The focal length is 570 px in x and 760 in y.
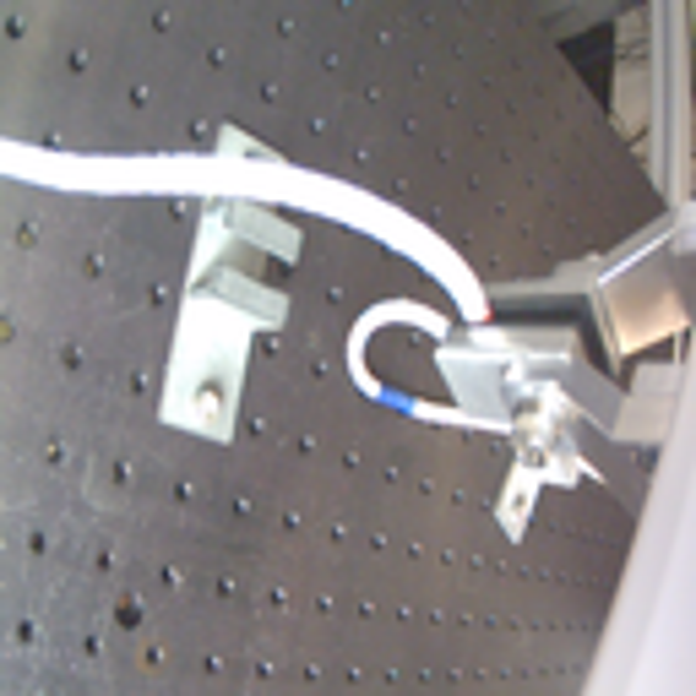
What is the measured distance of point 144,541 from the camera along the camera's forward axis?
0.195 m

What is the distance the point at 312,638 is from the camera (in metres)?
0.240

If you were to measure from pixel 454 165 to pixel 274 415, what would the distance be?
5.58 inches

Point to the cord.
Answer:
(247, 187)

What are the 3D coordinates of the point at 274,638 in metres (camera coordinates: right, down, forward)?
(-0.029, 0.093, 0.229)

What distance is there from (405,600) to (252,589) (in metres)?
0.087

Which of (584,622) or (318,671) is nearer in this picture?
(318,671)

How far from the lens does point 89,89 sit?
0.182 m

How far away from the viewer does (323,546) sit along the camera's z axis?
9.58 inches

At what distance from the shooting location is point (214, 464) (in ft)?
0.698

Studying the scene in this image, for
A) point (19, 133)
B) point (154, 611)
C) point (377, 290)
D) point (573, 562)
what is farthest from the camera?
point (573, 562)

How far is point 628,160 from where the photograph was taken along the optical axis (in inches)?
16.69

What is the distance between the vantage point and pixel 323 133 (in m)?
0.242

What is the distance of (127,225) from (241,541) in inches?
3.99

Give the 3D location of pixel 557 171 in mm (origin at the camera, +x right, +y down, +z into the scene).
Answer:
(142, -87, 354)

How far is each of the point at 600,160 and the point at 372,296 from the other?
24.2cm

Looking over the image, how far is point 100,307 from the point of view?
0.186 m

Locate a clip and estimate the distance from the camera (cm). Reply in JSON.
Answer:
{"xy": [231, 301], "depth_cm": 18.7}

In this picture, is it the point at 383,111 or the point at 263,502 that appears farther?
the point at 383,111
